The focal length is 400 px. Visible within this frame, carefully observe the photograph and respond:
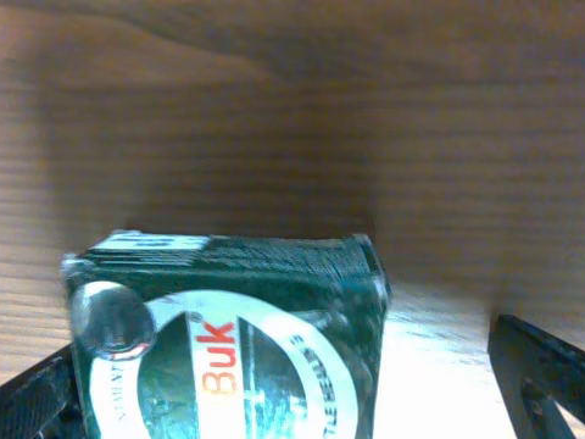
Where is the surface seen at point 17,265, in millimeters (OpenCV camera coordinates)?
(-74, 12, 105)

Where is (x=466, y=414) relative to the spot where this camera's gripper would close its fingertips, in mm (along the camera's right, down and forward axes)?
(48, 17, 11)

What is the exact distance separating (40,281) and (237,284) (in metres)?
0.067

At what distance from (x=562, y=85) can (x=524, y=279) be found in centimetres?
4.4

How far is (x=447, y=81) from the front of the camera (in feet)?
0.277

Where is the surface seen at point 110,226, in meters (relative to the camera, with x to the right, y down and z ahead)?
(-0.046, 0.002, 0.100)

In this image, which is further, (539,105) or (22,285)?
(22,285)

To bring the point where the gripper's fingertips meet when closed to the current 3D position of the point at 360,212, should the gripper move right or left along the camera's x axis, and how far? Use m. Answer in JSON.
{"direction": "right", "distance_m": 0.018}

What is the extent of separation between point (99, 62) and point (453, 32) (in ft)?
0.257

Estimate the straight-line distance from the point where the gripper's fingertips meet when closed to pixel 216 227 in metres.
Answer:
0.037

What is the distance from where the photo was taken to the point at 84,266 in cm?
7.4

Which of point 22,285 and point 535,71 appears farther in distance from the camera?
point 22,285

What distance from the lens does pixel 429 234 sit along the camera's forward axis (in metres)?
0.094

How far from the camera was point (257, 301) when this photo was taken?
73mm

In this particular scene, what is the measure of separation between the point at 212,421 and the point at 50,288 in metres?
0.061

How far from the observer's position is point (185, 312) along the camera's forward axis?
74 mm

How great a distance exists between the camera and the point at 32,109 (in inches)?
3.68

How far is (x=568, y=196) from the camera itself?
8.9cm

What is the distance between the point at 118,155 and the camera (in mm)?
95

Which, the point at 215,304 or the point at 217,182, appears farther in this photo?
the point at 217,182

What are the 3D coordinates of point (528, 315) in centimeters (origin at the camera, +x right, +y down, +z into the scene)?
(5.7, 2.3, 9.7)

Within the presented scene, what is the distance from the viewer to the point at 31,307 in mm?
108

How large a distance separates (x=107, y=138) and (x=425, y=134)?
74mm

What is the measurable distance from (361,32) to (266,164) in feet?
0.114
